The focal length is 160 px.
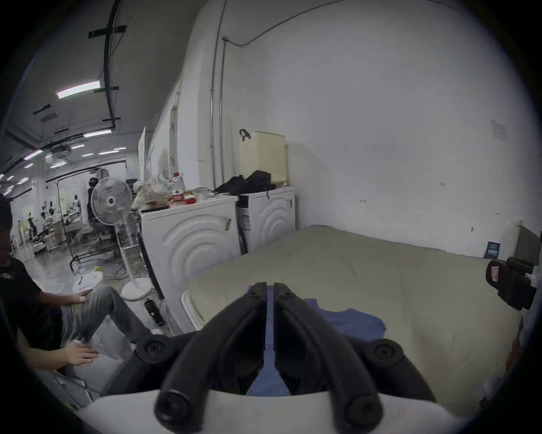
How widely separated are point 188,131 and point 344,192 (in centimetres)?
183.4

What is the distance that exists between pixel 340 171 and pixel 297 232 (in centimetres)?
62.4

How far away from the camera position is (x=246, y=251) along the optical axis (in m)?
1.12

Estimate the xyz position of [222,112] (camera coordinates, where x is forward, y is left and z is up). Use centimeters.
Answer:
(163.3, 59.5, 128.2)

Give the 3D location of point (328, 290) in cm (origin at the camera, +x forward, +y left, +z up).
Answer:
(58.0, -23.2, -29.4)

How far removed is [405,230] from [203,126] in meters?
2.18

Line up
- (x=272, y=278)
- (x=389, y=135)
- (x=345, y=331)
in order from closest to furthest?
(x=345, y=331)
(x=272, y=278)
(x=389, y=135)

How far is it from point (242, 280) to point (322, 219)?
99.6 centimetres

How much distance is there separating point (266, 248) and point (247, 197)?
1.163 ft

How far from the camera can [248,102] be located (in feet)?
5.51

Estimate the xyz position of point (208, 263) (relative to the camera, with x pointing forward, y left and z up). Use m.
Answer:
(0.856, 0.364, -0.265)

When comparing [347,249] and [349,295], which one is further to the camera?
[347,249]

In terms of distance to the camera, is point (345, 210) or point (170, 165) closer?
point (345, 210)

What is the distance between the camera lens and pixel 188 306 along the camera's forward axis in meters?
0.55

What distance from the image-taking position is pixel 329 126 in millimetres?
1169

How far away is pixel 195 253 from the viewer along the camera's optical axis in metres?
0.79

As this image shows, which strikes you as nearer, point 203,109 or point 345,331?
point 345,331

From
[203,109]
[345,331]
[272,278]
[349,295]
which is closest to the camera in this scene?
[345,331]

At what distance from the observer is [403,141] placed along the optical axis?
811 mm

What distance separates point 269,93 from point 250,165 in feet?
3.25

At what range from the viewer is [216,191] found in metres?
1.22

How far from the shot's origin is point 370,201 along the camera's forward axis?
110.0 cm

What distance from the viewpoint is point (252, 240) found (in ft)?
3.59
